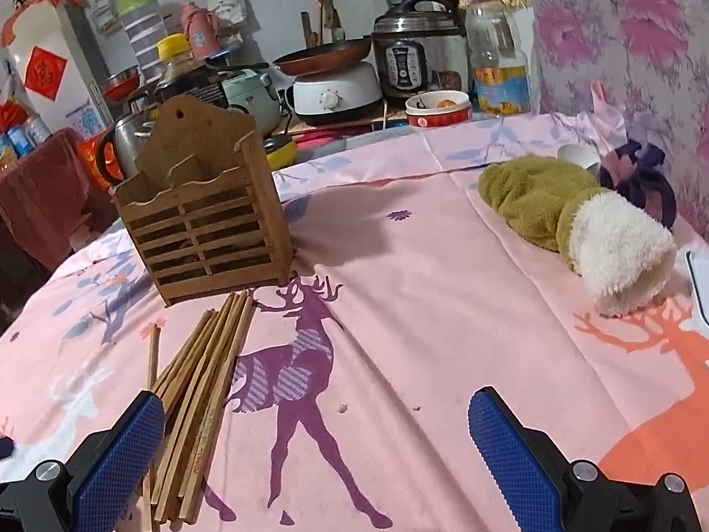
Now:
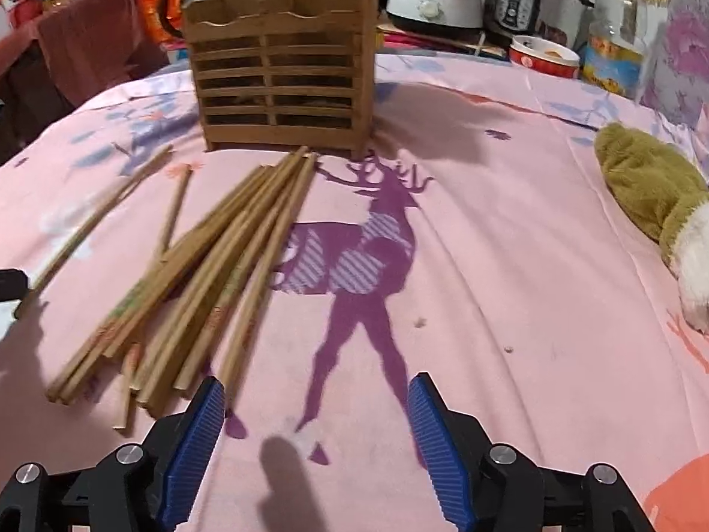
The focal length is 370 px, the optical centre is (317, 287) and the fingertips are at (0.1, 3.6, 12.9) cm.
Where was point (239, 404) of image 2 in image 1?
[226, 497]
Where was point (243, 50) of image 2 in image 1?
[168, 220]
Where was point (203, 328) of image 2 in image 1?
[192, 450]
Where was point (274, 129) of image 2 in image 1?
[212, 278]
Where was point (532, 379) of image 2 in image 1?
[440, 426]
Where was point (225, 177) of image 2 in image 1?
[184, 327]
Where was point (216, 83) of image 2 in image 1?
[156, 251]
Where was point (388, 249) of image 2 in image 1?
[314, 358]
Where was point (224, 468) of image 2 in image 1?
out of view
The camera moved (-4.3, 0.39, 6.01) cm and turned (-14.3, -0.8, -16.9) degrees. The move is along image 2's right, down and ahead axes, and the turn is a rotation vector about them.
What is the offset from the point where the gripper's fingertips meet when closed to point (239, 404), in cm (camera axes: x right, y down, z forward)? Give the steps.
Match in image 1: (226, 497)
Lens distortion: too large to triangulate
Depth by eye: about 14.6 cm
Right of the camera: about -3.2 cm
Down from the camera: about 4.9 cm
From the fingertips = (right, down, depth) - fingertips = (-3.2, 4.9, 14.6) - (0.1, 3.6, 12.9) = (-3.3, 1.3, 1.7) cm
Between the fingers? maybe
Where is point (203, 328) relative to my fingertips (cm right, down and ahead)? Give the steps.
Match in image 1: (192, 450)
Lens distortion: too large to triangulate
Depth by eye: about 17.4 cm
Right of the camera: about -5.6 cm
Down from the camera: about 2.0 cm
From the fingertips = (right, down, depth) - fingertips = (-5.6, 2.0, 17.4) - (0.1, 3.6, 12.9) = (-5.7, -1.6, 4.5) cm
Between the fingers? no
